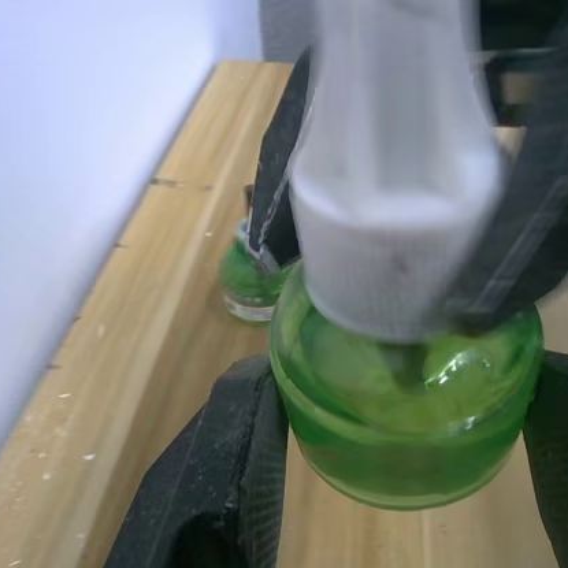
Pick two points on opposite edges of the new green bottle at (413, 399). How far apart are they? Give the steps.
Physical size ≈ 3.8 cm
Edges: (274, 374), (523, 419)
Apparent size = √((523 − 274)² + (419 − 374)²) = 253 px
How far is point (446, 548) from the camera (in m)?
0.220
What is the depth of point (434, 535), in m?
0.223
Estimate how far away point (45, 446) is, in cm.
25.2
